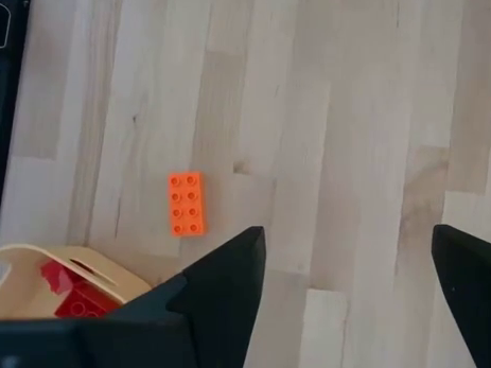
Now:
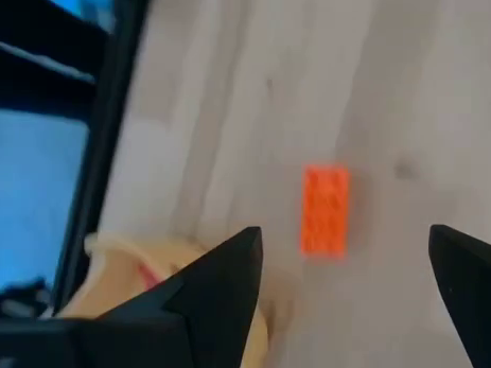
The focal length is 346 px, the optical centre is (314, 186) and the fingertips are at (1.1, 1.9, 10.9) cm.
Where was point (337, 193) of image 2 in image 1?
[193, 190]
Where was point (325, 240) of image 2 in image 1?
[189, 225]
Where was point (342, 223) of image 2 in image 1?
[200, 210]
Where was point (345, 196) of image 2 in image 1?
[200, 191]
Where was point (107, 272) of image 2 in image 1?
[12, 274]
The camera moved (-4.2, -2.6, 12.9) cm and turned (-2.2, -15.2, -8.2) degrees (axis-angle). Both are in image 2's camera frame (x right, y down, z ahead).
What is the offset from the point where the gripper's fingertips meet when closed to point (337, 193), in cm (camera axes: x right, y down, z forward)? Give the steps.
Match in image 1: (193, 190)
Lens distortion: small
Without the rotation = (193, 190) rotated by (2.2, 15.2, 8.2) degrees = (291, 167)
Disparity in x = 291 - 337 = -46 px
Pixels from centre = 291 - 314 = -23 px
Depth = (focal length * move right - pixels from centre * move ahead) / disparity = (346 * (-4.2) - (-23) * 12.9) / (-46) = (-1453.2 - (-296.7)) / (-46) = -1156.5 / (-46) = 25.1 cm
Right of the camera = (x - centre x) * depth / focal length = (337 - 314) * 25.1 / 346 = 1.7 cm
Down from the camera = (y - centre y) * depth / focal length = (193 - 186) * 25.1 / 346 = 0.5 cm
From the fingertips = (right, down, depth) - fingertips = (1.7, 0.5, 25.1) - (1.1, 1.9, 10.9) = (0.6, -1.4, 14.2) cm
Would the fingertips close on that exact spot? no
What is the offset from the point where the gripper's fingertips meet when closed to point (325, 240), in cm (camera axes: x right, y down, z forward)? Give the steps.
Match in image 1: (189, 225)
Lens distortion: small
Without the rotation = (189, 225) rotated by (2.2, 15.2, 8.2) degrees = (283, 199)
Disparity in x = 283 - 325 = -42 px
Pixels from centre = 283 - 314 = -31 px
Depth = (focal length * move right - pixels from centre * move ahead) / disparity = (346 * (-4.2) - (-31) * 12.9) / (-42) = (-1453.2 - (-399.9)) / (-42) = -1053.3 / (-42) = 25.1 cm
Right of the camera = (x - centre x) * depth / focal length = (325 - 314) * 25.1 / 346 = 0.8 cm
Down from the camera = (y - centre y) * depth / focal length = (240 - 186) * 25.1 / 346 = 3.9 cm
From the fingertips = (right, down, depth) - fingertips = (0.8, 3.9, 25.1) - (1.1, 1.9, 10.9) = (-0.3, 2.0, 14.2) cm
Would the fingertips close on that exact spot? no
